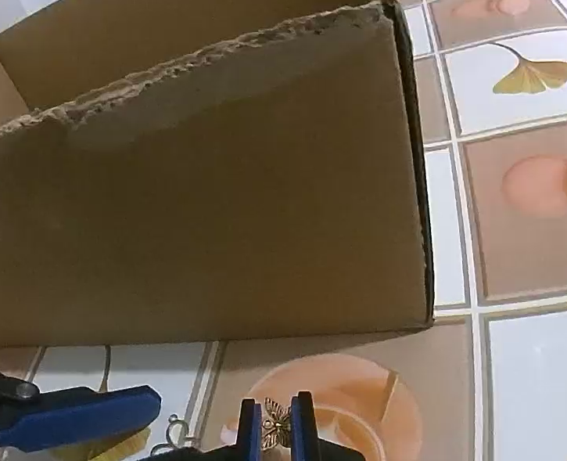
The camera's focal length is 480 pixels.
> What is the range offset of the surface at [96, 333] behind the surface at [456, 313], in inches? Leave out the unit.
1.2
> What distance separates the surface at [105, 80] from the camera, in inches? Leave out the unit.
13.3
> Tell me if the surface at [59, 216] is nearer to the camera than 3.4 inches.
no
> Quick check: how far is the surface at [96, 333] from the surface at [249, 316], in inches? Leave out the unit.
2.9
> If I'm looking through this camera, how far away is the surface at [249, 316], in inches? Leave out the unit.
6.5
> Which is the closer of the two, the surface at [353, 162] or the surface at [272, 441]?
surface at [353, 162]
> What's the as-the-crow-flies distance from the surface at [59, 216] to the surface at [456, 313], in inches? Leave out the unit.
5.3
